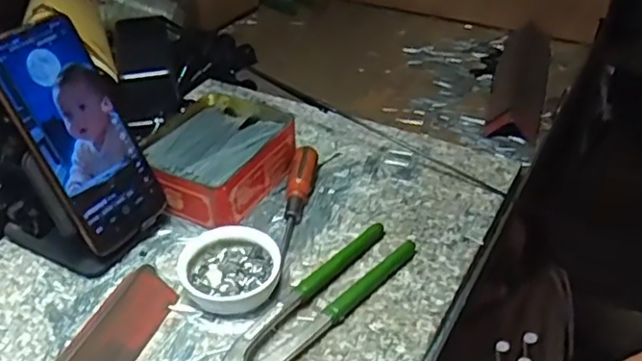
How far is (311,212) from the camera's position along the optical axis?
0.54m

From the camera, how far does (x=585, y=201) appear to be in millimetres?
1754

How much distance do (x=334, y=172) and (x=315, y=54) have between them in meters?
0.29

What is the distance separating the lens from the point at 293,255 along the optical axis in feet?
1.64

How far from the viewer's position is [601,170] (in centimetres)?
170.1

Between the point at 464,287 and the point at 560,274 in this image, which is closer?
the point at 464,287

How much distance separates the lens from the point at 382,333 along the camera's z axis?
0.44m

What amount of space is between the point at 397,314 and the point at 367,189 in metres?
0.14

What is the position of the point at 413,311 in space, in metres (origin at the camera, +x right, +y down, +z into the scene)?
(0.066, 0.093, 0.454)

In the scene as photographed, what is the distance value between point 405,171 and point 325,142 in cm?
8.6

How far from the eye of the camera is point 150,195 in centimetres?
51.3

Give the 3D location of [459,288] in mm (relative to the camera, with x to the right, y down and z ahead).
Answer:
(102, 80, 473)

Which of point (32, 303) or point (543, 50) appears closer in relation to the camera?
point (32, 303)

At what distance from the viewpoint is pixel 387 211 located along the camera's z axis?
0.54 meters

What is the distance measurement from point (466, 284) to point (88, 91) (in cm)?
31.8

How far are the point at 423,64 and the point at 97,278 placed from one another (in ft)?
1.63

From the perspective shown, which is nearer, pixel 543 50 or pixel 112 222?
pixel 112 222

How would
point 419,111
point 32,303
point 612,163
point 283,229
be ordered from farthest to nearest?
point 612,163
point 419,111
point 283,229
point 32,303

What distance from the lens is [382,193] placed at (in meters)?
0.56

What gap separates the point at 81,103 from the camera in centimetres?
47.2

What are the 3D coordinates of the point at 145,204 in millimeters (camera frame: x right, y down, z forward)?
(-141, 20, 507)

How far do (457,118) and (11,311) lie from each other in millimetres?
474

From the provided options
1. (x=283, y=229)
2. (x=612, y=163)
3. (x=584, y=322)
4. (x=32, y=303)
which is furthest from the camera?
(x=612, y=163)
